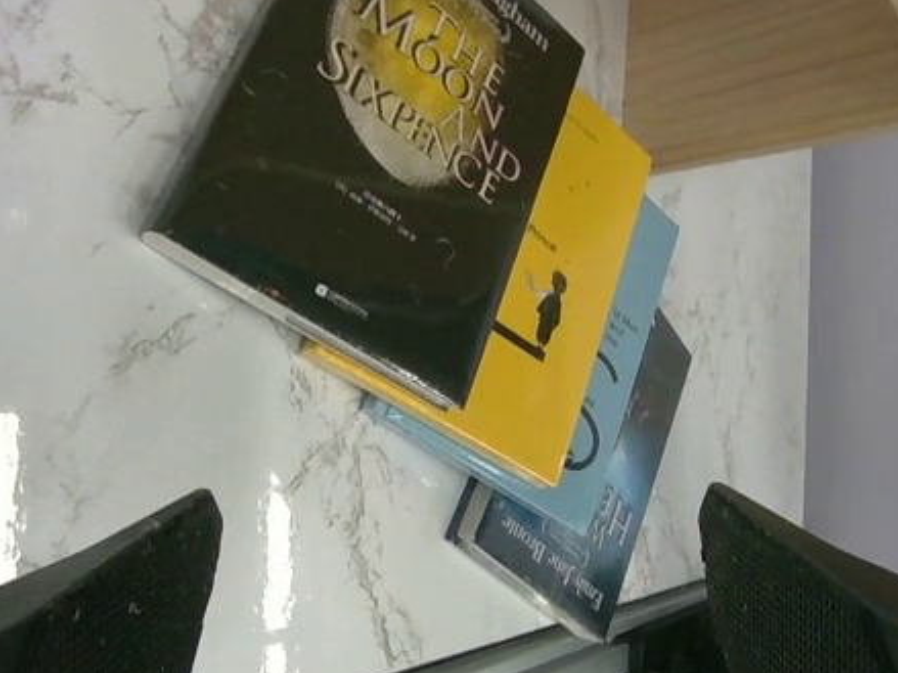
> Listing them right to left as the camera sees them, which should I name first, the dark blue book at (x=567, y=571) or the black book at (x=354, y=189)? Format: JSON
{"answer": "the dark blue book"}
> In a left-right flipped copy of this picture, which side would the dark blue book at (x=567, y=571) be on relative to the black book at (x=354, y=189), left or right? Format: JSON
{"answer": "left"}
